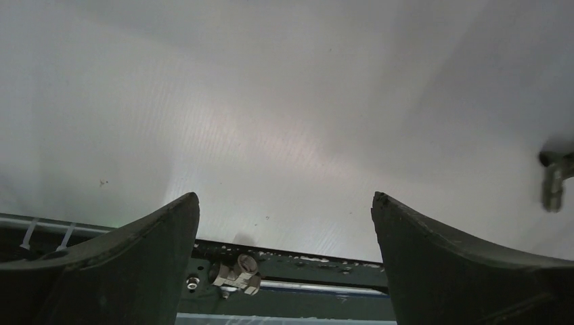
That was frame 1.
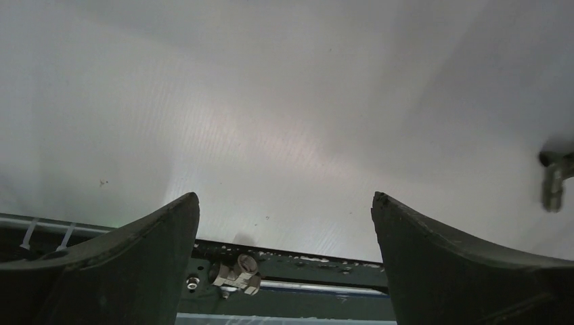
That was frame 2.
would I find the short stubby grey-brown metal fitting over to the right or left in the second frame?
Right.
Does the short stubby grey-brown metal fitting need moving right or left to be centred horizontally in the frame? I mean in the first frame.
Left.
